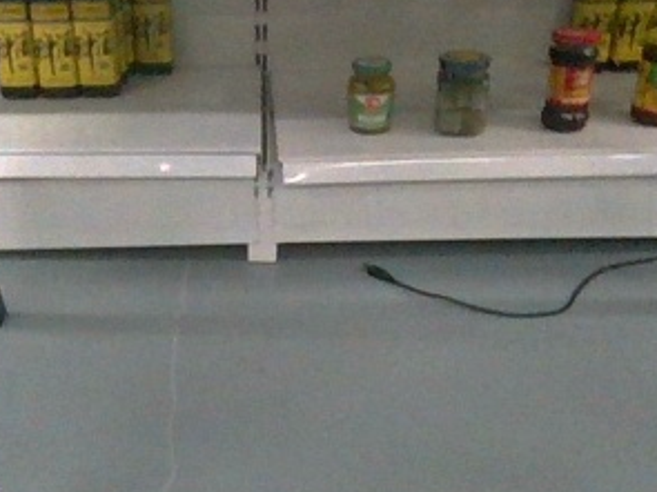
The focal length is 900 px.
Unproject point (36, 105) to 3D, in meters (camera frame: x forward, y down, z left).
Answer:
(1.352, -0.215, 0.447)

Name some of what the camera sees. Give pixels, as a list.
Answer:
- shelf (139,139)

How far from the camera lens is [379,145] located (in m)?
1.27

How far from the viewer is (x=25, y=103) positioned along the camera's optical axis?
1360 millimetres

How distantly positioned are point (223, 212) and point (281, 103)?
0.25 m

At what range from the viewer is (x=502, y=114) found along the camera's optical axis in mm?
1375

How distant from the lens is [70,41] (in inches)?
52.46

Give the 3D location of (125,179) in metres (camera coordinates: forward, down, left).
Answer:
(1.218, -0.092, 0.280)

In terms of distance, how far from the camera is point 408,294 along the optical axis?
1.24 meters

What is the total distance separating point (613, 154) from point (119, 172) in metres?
0.67

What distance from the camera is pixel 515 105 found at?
4.654 feet

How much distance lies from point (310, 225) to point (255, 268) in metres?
0.10

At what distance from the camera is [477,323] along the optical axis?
1.18m

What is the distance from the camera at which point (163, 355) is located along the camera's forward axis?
108.7cm
